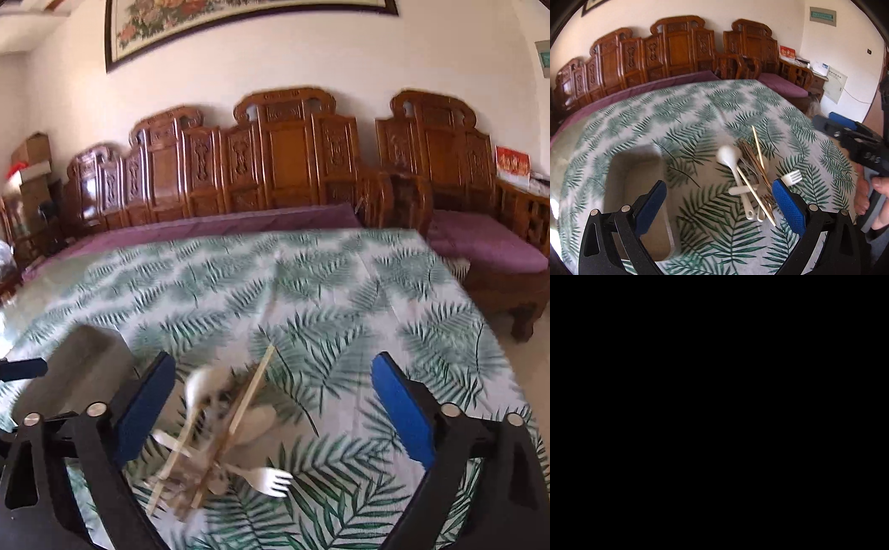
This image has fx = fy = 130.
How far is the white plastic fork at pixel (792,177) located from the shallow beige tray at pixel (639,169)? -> Roughly 0.318 m
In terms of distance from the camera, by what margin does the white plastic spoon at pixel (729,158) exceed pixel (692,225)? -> Roughly 0.072 m
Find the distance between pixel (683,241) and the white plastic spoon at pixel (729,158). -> Roughly 0.175 m
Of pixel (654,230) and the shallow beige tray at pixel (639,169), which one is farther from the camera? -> The shallow beige tray at pixel (639,169)
